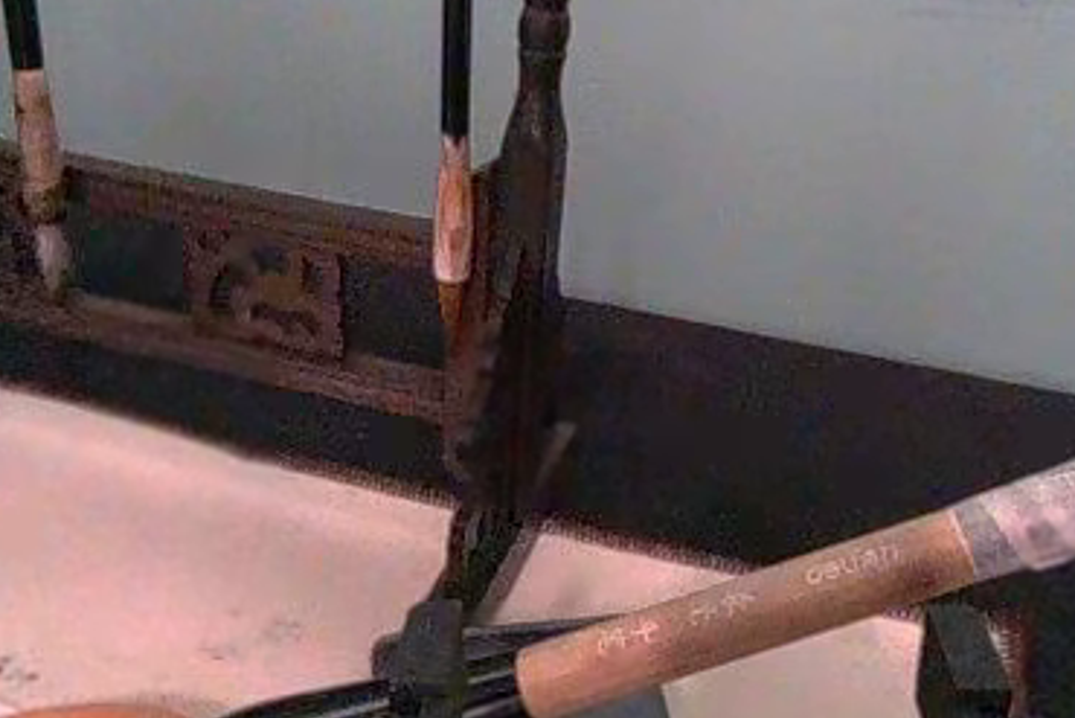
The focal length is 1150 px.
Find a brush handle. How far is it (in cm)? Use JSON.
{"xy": [1044, 521], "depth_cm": 18.5}
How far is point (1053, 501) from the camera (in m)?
0.186
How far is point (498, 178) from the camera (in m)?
0.283
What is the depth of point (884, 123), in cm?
43.5
